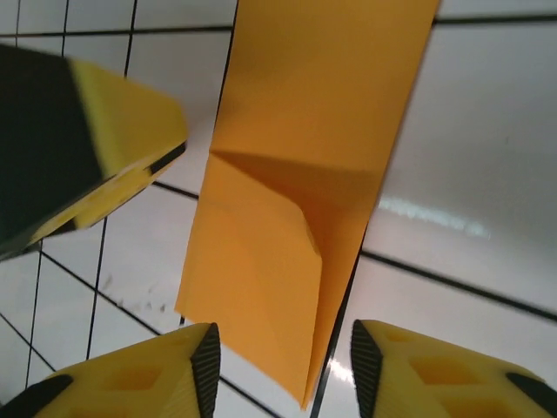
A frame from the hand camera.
> Is nudging the tile near (466, 211) to the right in the camera frame the way to close the gap between it and the gripper?
no
> In the camera image, with column numbers increasing leftward, does the tile near (466, 211) have a larger or smaller column number than the gripper?
smaller
